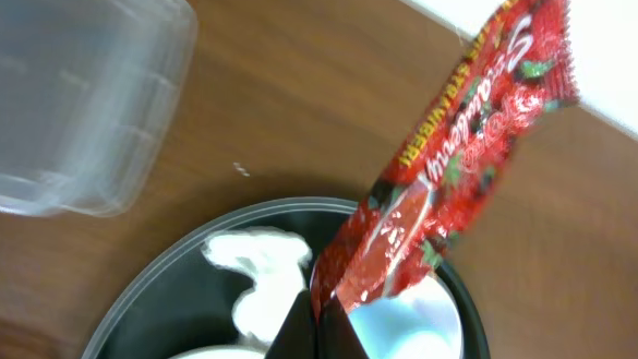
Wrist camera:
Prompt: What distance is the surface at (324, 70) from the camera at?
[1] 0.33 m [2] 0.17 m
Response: [1] 0.33 m

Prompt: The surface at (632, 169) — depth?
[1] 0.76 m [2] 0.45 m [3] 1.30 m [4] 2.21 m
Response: [2] 0.45 m

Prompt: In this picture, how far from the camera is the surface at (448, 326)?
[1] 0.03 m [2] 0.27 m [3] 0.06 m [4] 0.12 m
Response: [2] 0.27 m

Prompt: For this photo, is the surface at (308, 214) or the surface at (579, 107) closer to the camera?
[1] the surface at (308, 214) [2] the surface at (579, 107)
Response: [1] the surface at (308, 214)

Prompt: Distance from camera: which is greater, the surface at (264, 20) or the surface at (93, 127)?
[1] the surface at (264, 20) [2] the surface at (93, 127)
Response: [1] the surface at (264, 20)

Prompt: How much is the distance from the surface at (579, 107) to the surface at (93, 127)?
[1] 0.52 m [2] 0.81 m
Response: [1] 0.52 m

